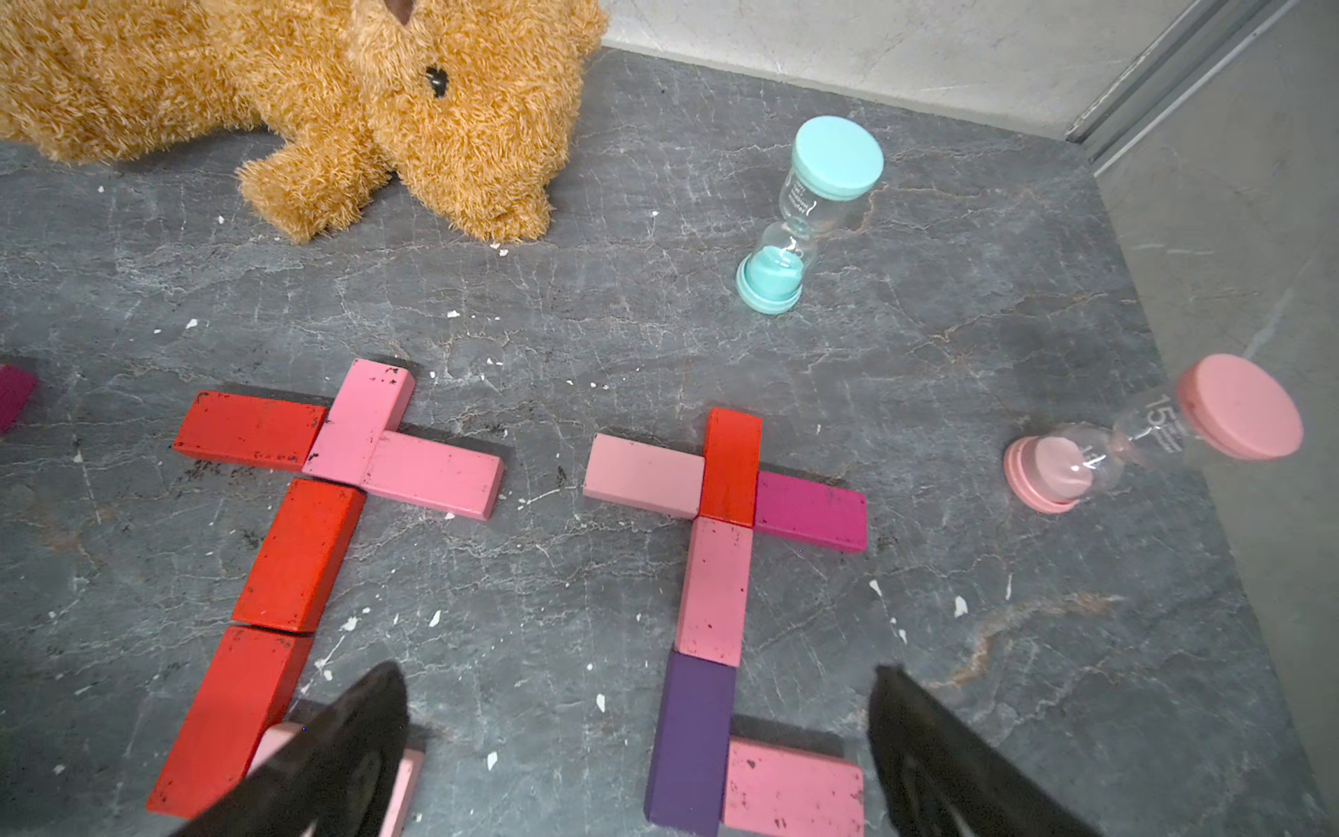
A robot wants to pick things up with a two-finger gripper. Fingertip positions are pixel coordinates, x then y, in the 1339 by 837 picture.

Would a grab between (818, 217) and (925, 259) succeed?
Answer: No

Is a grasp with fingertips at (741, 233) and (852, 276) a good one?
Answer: No

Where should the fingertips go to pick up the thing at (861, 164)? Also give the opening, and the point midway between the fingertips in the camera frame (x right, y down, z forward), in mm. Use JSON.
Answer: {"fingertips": [[759, 174], [867, 232]], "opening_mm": 65, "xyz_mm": [90, -108, 252]}

